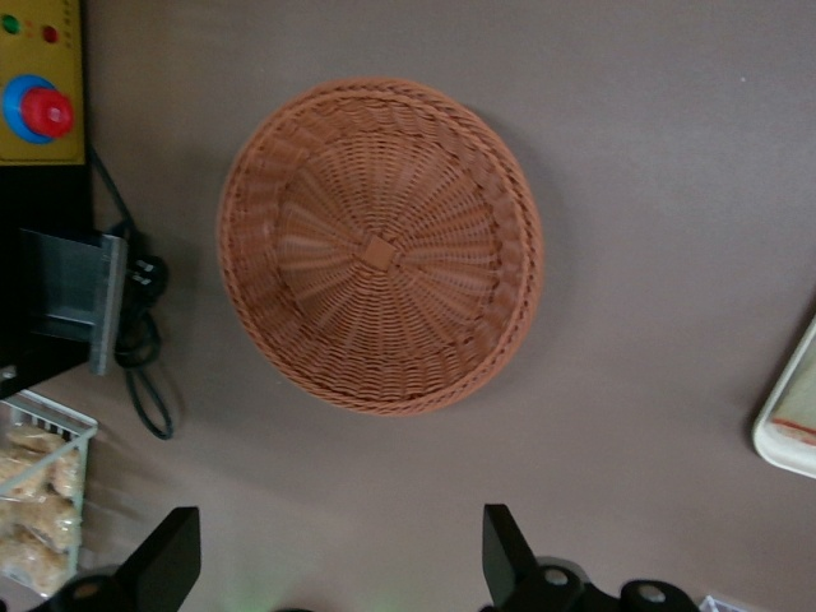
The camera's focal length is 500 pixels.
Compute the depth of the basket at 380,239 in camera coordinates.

about 45.7 centimeters

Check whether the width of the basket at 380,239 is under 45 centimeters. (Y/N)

Y

